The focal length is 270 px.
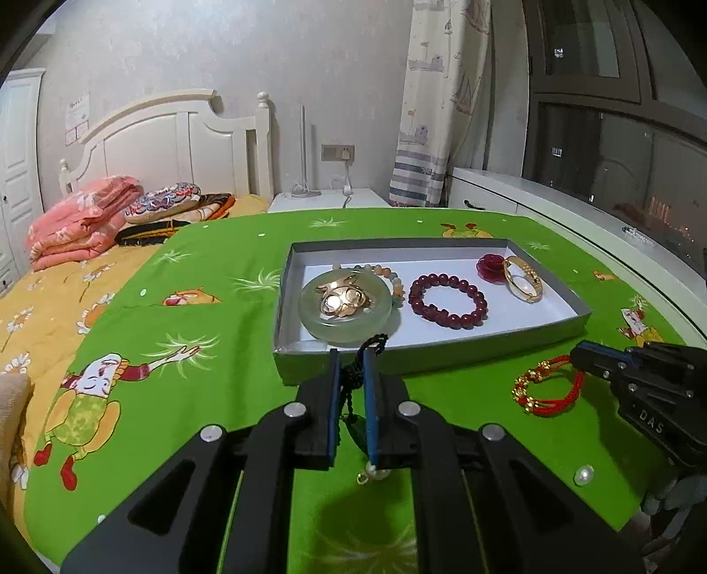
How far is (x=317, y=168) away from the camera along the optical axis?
1338 mm

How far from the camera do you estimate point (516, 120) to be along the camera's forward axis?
0.853 m

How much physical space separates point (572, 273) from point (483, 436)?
1.346ft

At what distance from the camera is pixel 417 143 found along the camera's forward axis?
1046 mm

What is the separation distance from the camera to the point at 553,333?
191 mm

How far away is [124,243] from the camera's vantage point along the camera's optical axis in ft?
2.816

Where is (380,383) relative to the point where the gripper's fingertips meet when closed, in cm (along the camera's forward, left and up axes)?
(-3.3, -1.1, 0.0)

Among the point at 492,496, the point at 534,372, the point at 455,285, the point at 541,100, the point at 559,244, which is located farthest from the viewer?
the point at 541,100

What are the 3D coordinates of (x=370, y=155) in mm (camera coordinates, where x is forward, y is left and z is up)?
(1343, -94, 727)

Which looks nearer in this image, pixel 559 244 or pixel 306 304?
pixel 306 304

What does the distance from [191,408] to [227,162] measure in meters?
1.392

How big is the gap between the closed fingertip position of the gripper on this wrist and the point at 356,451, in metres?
0.059

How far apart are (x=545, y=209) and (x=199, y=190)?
1.269 m

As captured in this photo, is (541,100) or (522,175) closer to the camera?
(541,100)

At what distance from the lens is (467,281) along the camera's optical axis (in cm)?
26.9

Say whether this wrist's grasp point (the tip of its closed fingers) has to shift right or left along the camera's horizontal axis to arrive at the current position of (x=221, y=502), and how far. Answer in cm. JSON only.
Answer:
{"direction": "left", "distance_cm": 3.5}

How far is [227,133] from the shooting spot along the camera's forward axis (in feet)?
3.655

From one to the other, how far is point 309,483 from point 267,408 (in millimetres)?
58

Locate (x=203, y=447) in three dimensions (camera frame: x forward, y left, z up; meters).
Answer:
(0.059, 0.042, -0.044)

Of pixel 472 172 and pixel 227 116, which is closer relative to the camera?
pixel 472 172

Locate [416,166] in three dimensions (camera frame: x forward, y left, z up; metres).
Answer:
(1.086, -0.277, 0.542)

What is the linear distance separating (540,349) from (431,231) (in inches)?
11.05

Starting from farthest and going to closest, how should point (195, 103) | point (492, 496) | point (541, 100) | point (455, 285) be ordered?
1. point (195, 103)
2. point (541, 100)
3. point (455, 285)
4. point (492, 496)

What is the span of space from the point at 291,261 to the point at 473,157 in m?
0.996

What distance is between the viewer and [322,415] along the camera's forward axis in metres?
0.081

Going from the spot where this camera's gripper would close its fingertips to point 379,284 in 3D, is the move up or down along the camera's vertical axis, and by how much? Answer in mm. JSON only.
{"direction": "up", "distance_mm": 40}

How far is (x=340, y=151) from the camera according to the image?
4.300 ft
